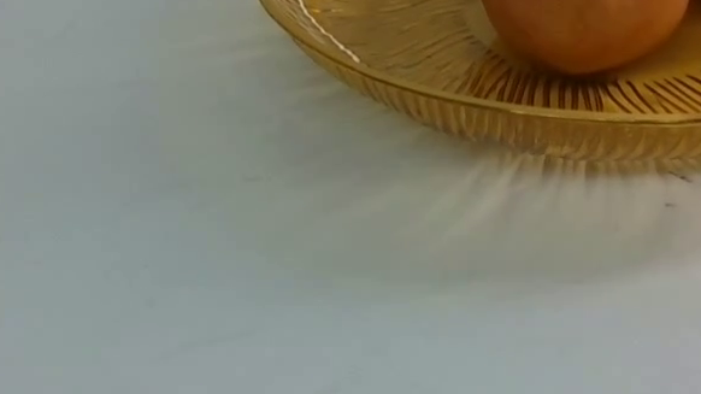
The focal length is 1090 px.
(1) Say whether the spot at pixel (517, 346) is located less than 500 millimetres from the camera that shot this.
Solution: Yes
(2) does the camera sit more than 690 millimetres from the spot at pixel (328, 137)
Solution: No
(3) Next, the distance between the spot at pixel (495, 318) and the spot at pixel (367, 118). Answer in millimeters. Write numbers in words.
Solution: One hundred one millimetres
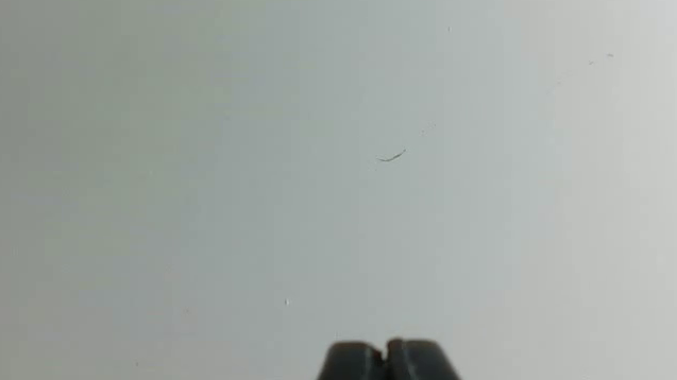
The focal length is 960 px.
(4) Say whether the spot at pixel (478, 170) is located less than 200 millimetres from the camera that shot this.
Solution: No
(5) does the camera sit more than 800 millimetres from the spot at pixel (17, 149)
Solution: No
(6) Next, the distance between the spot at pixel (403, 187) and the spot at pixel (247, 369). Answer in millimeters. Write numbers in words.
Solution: Ninety millimetres
